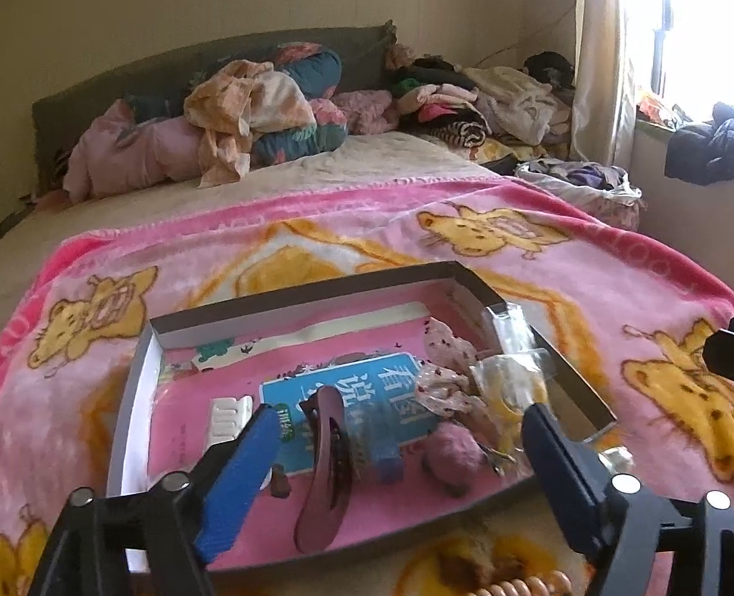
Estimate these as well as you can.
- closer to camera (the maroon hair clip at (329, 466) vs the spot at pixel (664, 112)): the maroon hair clip at (329, 466)
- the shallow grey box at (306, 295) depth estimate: 32.6 cm
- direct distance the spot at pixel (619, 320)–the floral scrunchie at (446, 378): 23.6 cm
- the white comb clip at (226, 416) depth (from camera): 19.4 cm
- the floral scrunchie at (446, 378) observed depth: 21.2 cm
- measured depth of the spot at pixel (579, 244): 46.1 cm
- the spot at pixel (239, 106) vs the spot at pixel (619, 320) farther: the spot at pixel (239, 106)
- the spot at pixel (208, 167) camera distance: 95.2 cm
